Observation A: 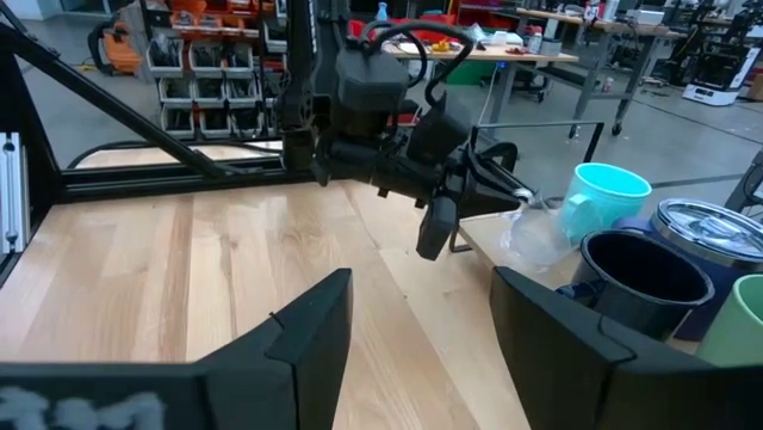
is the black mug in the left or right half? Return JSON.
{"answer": "right"}

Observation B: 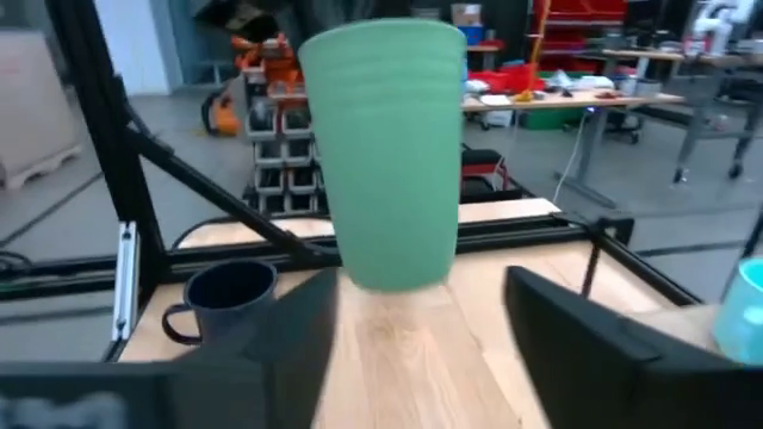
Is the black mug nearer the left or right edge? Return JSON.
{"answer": "left"}

